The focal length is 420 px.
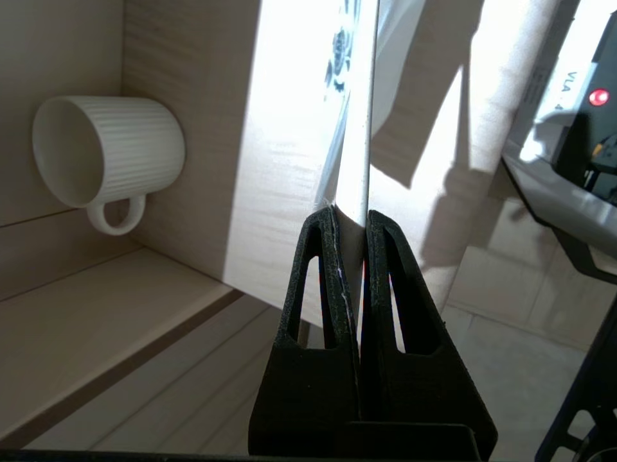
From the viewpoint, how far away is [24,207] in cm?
37.0

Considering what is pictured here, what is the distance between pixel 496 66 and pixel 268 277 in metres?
0.253

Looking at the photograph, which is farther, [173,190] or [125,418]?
[173,190]

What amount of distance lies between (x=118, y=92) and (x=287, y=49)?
0.193 meters

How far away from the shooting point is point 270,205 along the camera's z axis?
37.7 centimetres

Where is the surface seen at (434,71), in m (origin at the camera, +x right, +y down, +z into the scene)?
(0.091, -0.115, 0.301)

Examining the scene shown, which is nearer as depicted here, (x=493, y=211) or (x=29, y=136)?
(x=29, y=136)

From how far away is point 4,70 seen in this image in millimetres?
325

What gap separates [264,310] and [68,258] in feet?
0.651

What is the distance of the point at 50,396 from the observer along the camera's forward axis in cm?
26.7

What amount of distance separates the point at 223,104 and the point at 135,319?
0.655ft

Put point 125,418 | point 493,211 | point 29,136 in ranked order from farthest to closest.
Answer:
1. point 493,211
2. point 29,136
3. point 125,418

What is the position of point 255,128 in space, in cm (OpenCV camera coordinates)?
(-4.6, -8.9, 36.7)

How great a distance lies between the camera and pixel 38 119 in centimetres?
34.8

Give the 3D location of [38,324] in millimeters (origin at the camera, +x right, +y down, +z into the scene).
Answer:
(-211, 73, 326)

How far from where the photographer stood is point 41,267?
38.7 cm

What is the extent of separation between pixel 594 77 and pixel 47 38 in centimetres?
75.1

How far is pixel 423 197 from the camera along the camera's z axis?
0.323m

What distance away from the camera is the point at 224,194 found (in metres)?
0.396

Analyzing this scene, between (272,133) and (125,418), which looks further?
(272,133)

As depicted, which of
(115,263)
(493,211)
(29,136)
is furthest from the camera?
(493,211)

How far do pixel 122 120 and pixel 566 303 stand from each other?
2.987 feet

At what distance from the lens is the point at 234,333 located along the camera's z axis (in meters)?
0.404
